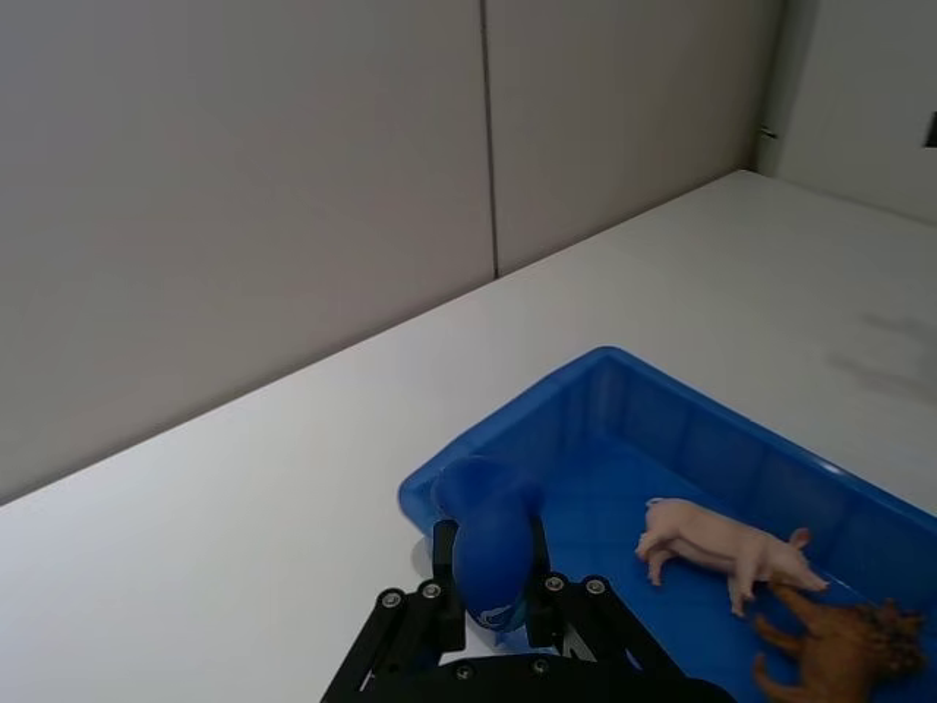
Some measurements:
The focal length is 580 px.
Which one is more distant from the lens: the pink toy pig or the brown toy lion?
The pink toy pig
